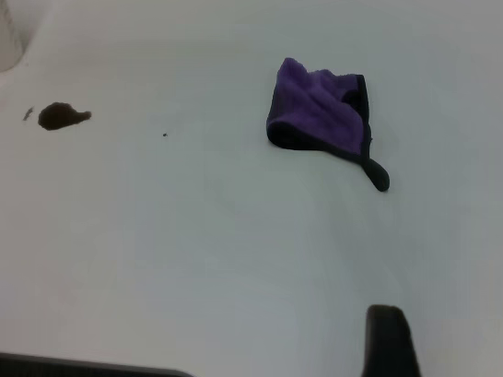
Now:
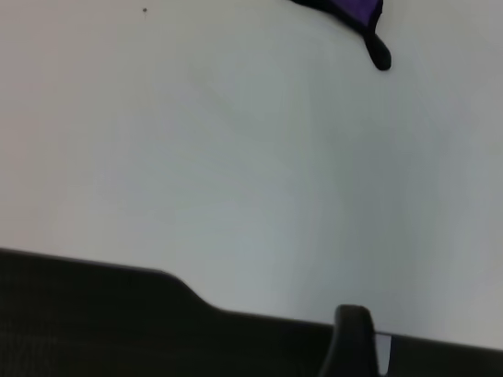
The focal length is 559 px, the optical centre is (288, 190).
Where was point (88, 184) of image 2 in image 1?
[109, 290]
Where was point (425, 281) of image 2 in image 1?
[449, 371]
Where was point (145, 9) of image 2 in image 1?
[165, 134]
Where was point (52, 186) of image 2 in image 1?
[74, 293]
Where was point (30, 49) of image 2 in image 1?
[61, 172]
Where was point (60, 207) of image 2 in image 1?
[80, 313]
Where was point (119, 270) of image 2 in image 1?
[136, 373]
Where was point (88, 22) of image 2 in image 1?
[115, 147]
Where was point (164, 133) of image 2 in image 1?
[182, 238]
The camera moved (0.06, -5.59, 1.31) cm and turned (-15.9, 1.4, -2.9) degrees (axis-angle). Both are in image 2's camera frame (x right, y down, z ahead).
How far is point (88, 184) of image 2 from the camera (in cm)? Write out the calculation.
In image 1: (109, 290)
Lens distortion: small
Corrected for the turn = (109, 290) rotated by (15.9, -1.4, 2.9) degrees = (94, 124)
Shift in y = 124 - 184 = -60 px
Pixels from centre = 124 - 190 = -66 px
Depth = (focal length * move down - pixels from centre * move ahead) / shift = (559 * (-5.59) - (-66) * 1.31) / (-60) = (-3124.81 - (-86.46)) / (-60) = -3038.35 / (-60) = 50.6 cm
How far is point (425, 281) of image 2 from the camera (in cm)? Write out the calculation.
In image 1: (449, 371)
Lens distortion: small
Corrected for the turn = (449, 371) rotated by (15.9, -1.4, 2.9) degrees = (422, 216)
Shift in y = 216 - 281 = -65 px
Pixels from centre = 216 - 190 = 26 px
Depth = (focal length * move down - pixels from centre * move ahead) / shift = (559 * (-5.59) - 26 * 1.31) / (-65) = (-3124.81 - 34.06) / (-65) = -3158.87 / (-65) = 48.6 cm
